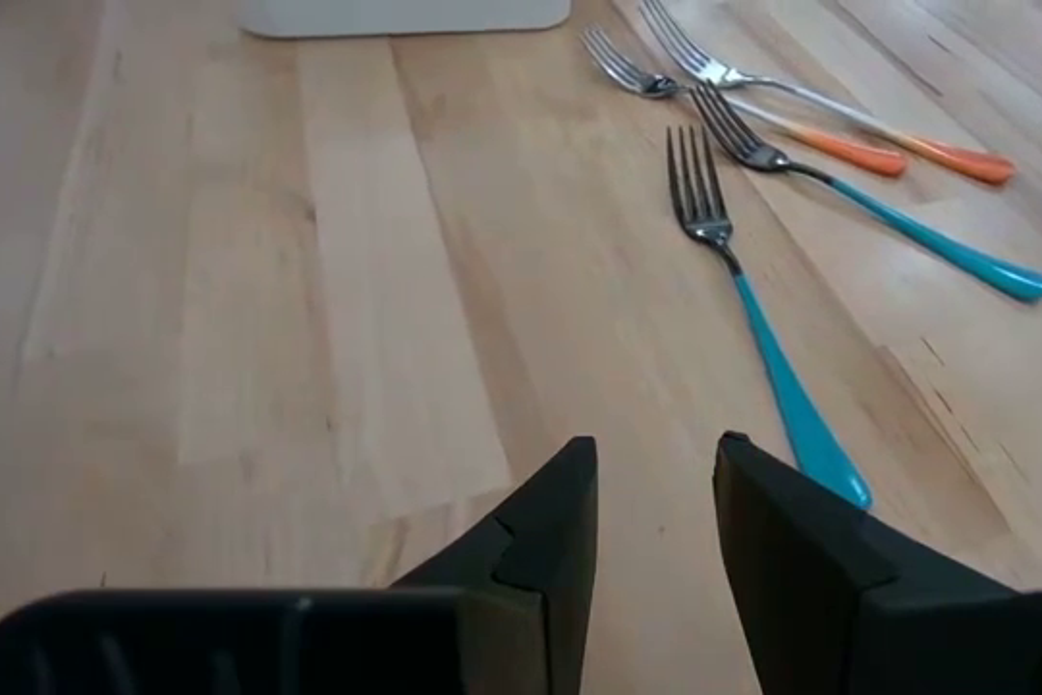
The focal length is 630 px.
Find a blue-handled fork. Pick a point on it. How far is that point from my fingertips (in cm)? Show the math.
Where the fingertips would meet: at (664, 459), depth ≈ 10.9 cm
Blue-handled fork: at (1017, 280), depth ≈ 25.0 cm
Forward = object depth - fingertip depth = 25.0 - 10.9 = 14.1 cm
Right of the fingertips ≈ 15.6 cm
Down from the fingertips ≈ -4.7 cm
Distance = sqrt(forward^2 + right^2 + down^2) = sqrt(14.1^2 + 15.6^2 + (-4.7)^2) = 21.5 cm
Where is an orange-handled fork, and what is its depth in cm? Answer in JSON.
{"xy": [653, 85], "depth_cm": 32.3}
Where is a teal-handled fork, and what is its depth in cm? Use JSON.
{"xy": [699, 211], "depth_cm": 26.6}
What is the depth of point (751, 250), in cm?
25.6
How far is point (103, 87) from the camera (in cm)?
29.0
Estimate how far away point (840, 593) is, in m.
0.064
